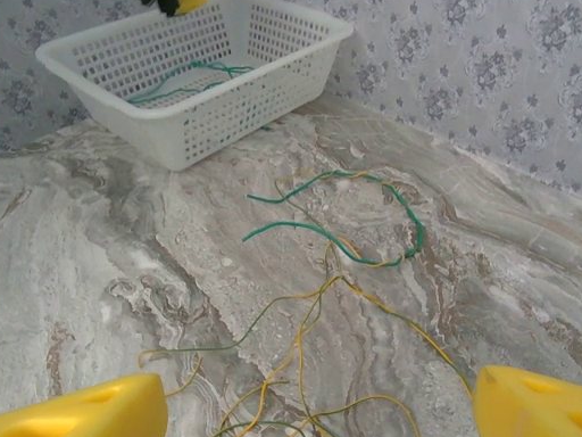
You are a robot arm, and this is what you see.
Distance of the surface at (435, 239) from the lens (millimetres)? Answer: 451
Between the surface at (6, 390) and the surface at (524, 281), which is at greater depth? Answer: surface at (524, 281)
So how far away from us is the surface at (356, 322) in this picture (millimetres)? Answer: 381
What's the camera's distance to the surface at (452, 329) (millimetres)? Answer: 372
